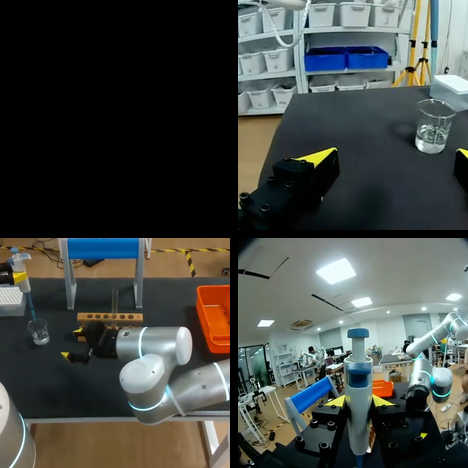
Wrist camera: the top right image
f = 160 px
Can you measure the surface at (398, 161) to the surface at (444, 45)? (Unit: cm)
Around 249.9 centimetres.
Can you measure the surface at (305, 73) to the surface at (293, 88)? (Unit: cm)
Around 23.0 centimetres.
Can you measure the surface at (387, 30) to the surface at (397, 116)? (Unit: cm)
Around 138.5 centimetres.
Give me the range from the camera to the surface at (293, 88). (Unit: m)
Around 1.700 metres.
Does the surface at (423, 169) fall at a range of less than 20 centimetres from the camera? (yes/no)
No.
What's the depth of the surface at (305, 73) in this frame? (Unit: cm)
Around 160.0 centimetres.
